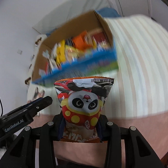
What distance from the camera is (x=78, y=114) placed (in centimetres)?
7.8

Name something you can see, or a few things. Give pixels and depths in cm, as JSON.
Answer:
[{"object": "panda bag", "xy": [82, 106], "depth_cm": 7.6}]

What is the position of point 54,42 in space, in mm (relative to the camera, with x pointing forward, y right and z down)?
(374, -154, -230)

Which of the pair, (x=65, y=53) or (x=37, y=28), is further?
(x=37, y=28)

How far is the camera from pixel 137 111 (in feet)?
0.558

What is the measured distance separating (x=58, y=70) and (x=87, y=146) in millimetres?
275

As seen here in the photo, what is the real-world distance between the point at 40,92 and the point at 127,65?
0.418 m

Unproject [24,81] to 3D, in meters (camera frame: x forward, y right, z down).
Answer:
(0.949, -0.878, -0.049)

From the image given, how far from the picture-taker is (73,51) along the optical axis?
0.272 metres

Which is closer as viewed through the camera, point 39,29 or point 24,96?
point 24,96

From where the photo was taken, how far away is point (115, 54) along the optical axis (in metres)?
0.164

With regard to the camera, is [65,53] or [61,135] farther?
[65,53]

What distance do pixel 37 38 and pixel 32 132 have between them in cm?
170.8

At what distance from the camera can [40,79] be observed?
258 mm

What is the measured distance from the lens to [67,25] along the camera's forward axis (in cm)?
28.2

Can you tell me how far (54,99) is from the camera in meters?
0.336

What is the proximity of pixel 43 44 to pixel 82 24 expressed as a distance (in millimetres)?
238

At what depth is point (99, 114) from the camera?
0.081m
